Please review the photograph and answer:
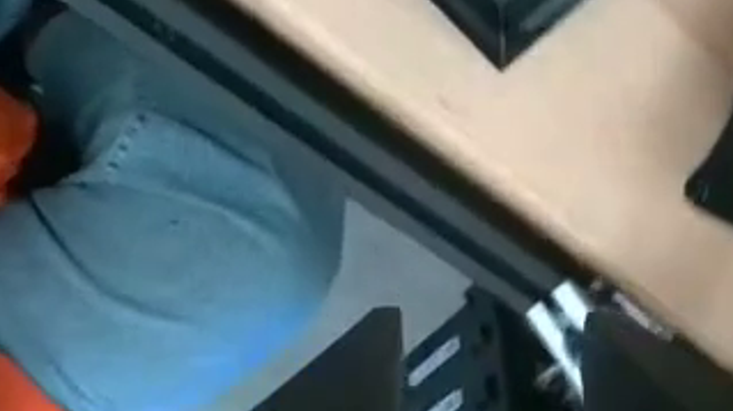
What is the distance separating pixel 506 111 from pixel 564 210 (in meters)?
0.04

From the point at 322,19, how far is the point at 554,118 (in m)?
0.07

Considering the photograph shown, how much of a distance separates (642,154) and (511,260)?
0.170 ft

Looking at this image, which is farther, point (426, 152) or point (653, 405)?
point (426, 152)

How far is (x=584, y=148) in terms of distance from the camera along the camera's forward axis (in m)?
0.21

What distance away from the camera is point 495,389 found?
364mm

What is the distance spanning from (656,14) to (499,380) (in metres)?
0.22

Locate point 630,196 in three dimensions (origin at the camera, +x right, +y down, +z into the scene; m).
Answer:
(0.081, -0.003, 0.222)

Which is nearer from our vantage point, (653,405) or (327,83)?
(653,405)

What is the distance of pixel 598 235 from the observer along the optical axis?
0.758 ft

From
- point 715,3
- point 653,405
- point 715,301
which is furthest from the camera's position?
point 715,301

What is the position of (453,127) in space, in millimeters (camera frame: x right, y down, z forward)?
(25, -22, 214)

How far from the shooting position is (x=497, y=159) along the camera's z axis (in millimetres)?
219

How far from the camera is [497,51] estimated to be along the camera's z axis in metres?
0.19

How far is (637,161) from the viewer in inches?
8.47

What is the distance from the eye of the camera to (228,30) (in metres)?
0.20

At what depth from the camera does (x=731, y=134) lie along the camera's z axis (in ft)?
0.65

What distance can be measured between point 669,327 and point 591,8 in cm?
12.4

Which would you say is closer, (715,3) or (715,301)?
(715,3)

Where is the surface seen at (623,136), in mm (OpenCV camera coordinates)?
(75, -20, 211)

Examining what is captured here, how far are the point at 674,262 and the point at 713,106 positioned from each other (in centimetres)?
5.7

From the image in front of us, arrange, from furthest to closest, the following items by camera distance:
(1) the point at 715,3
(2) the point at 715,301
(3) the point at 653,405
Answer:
(2) the point at 715,301
(1) the point at 715,3
(3) the point at 653,405

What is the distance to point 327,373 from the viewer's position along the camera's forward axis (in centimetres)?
7.7
